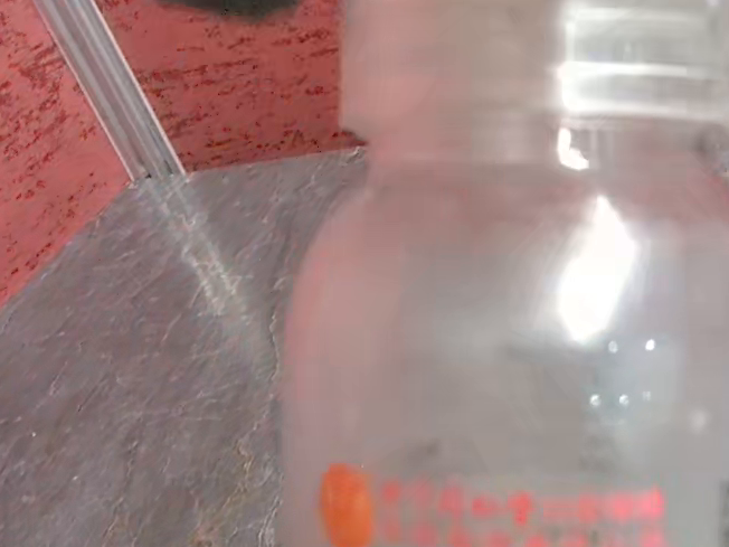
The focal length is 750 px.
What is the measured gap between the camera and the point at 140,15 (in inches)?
29.36

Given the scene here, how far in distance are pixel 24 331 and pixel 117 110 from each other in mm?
256

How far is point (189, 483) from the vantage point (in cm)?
41.2

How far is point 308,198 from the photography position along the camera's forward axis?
61.8 centimetres

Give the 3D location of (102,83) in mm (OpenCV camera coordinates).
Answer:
(-235, -171, 776)

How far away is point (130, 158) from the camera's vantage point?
813mm

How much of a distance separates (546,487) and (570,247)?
0.02 m

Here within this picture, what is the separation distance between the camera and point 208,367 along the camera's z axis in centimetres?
48.7

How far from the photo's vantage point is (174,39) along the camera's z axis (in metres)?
0.75

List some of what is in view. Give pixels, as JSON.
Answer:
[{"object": "clear plastic bottle", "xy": [539, 298]}]

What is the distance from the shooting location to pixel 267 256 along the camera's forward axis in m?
0.57

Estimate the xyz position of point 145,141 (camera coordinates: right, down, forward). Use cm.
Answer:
(-20.4, -12.5, 80.7)

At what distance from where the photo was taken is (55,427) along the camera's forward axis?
500 mm

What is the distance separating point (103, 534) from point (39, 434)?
0.11 m
